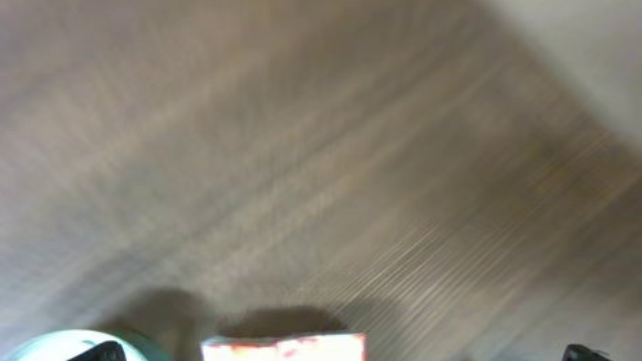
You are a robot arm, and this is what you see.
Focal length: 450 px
Input: how far away is the point at 46,73 from the point at 493,295
Give it in centimetres.
Output: 28.8 centimetres
Input: Compute the depth of the point at 295,248 in camera coordinates. Give it in centimetres.
Output: 24.4 centimetres
Input: The point at 189,130 and the point at 598,274: distance? Give it in centimetres.
Output: 24.9 centimetres
Input: how about the point at 598,274, is it farther than 50 centimetres from the camera
Yes or no?
Output: no
Input: Depth estimate for the point at 604,221, please. Give it in centimetres.
Output: 25.4 centimetres
